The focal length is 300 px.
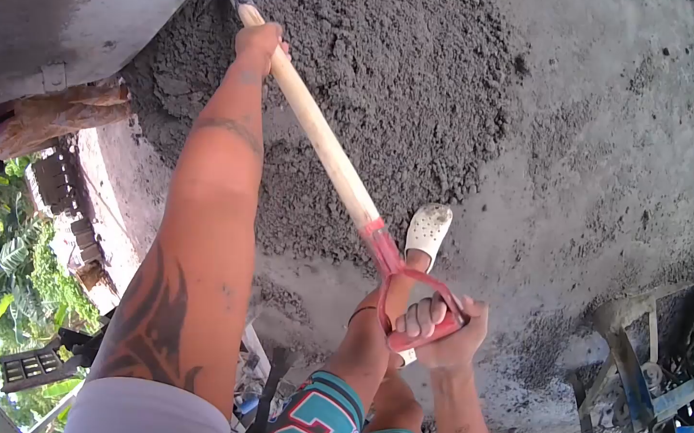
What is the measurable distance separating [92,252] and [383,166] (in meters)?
2.92

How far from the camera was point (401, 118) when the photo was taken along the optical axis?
0.70m

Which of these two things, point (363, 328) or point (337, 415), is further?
point (363, 328)

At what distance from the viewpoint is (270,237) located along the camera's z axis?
119.4cm

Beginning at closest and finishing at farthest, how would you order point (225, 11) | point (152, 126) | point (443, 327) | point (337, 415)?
point (443, 327) < point (337, 415) < point (225, 11) < point (152, 126)

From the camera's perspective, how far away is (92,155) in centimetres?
169.7

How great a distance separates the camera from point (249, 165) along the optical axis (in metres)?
0.28

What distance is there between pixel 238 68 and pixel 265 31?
11.6cm

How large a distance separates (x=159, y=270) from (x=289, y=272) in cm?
119.8

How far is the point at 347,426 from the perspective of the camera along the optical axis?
17.40 inches

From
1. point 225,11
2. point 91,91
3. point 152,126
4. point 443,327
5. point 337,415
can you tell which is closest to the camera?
point 443,327

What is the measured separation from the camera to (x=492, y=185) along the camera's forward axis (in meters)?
0.89

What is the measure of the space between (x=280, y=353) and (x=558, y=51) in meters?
1.14

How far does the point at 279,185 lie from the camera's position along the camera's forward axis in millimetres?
849

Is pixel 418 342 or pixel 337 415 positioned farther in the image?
pixel 337 415

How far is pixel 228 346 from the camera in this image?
0.554 feet

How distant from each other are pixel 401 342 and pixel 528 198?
75.3cm

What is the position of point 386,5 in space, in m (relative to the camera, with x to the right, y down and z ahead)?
(0.108, -0.504, 0.581)

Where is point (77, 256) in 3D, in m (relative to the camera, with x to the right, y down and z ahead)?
(-2.689, 0.418, 2.066)

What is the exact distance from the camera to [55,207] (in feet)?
5.75

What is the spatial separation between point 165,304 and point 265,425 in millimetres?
418

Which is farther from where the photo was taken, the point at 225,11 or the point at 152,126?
the point at 152,126

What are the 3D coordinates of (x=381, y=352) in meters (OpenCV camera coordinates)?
(0.075, 0.278, 0.565)
